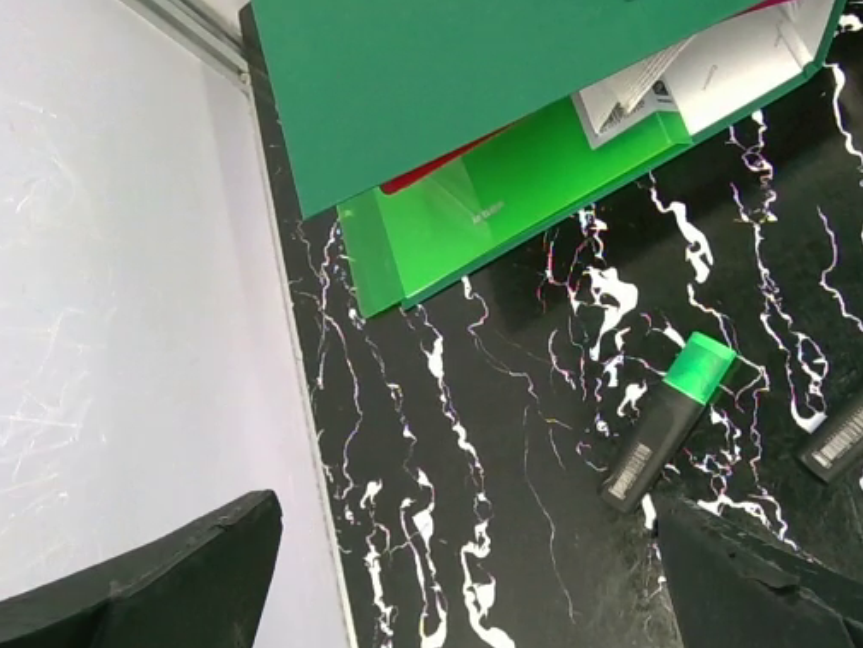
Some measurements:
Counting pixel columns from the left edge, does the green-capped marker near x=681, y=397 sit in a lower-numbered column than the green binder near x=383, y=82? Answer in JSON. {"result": "no"}
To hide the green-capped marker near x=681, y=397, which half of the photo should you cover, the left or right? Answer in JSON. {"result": "right"}
